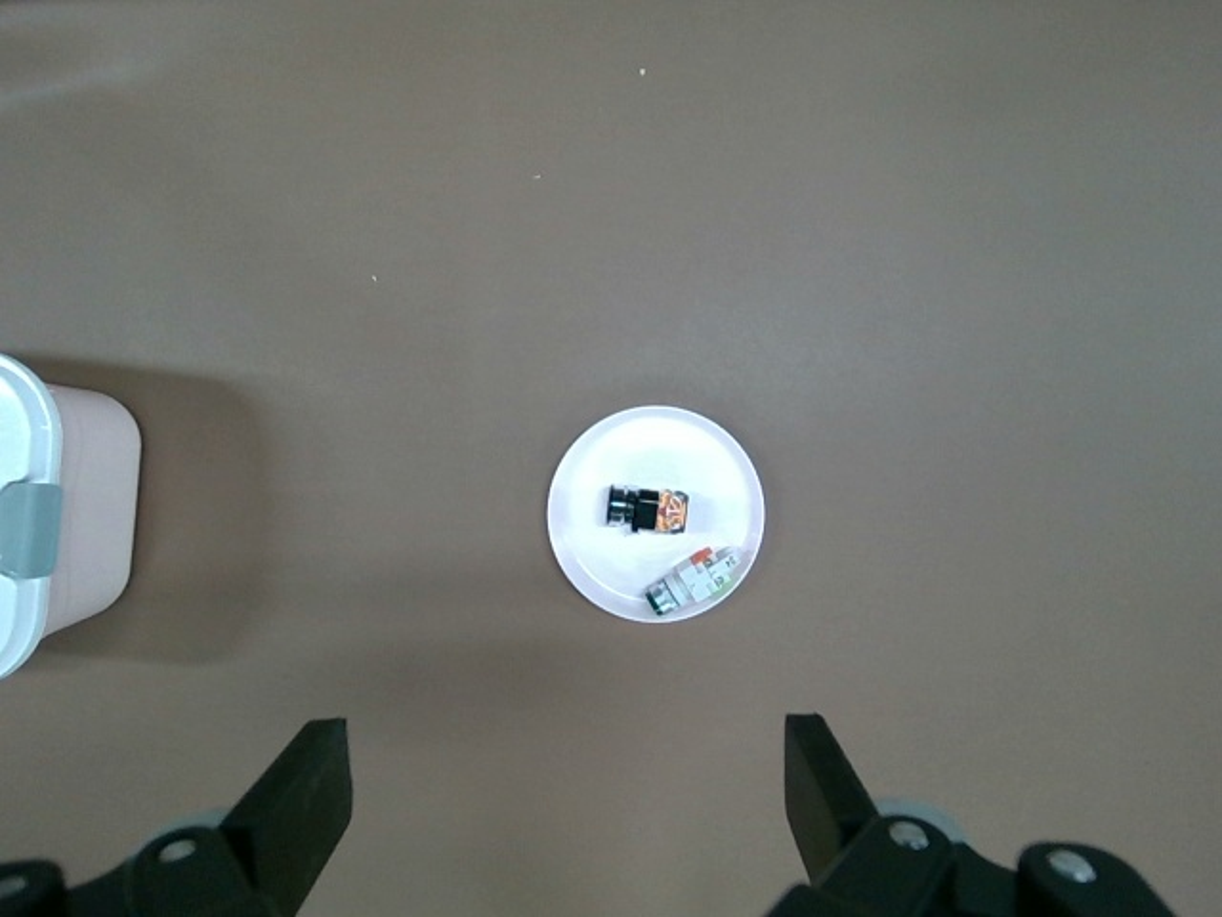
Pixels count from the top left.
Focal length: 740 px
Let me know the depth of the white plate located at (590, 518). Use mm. It's roughly 641 millimetres from the lens.
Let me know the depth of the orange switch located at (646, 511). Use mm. It's roughly 617 millimetres from the lens.
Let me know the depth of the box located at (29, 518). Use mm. It's roughly 498 millimetres from the lens.
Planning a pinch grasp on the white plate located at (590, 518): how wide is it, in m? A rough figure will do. Around 0.19 metres, I'd say.
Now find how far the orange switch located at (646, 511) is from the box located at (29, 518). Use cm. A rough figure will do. Approximately 44 centimetres.
